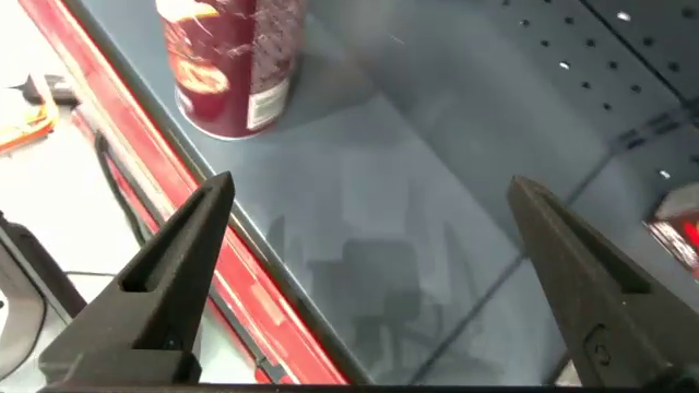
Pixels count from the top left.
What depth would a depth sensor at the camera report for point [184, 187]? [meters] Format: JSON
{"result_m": 0.215}
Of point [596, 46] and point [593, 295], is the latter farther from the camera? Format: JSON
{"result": false}
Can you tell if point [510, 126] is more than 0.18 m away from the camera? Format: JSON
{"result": true}
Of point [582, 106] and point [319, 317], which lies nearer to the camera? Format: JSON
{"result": "point [319, 317]"}
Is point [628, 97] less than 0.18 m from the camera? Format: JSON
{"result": false}
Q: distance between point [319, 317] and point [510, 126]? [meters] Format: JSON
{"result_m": 0.210}
